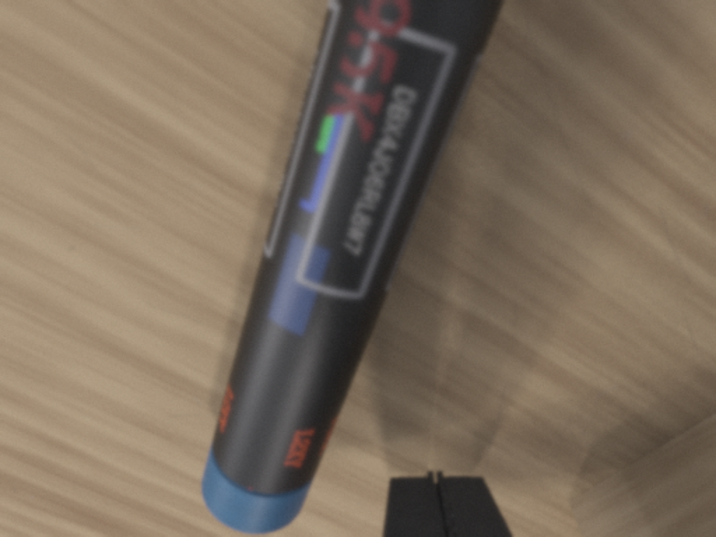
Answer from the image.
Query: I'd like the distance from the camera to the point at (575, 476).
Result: 10.8 centimetres
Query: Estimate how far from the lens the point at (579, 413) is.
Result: 10.0 centimetres
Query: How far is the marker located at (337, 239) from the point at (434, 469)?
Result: 6.3 centimetres
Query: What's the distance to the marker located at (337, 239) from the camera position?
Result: 6.4 centimetres
